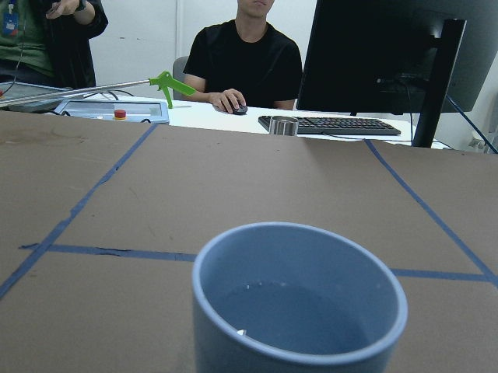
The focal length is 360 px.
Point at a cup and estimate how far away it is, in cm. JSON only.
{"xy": [292, 298], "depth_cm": 17.8}
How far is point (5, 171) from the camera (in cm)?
43.3
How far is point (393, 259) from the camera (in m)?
0.341
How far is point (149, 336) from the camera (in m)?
0.233
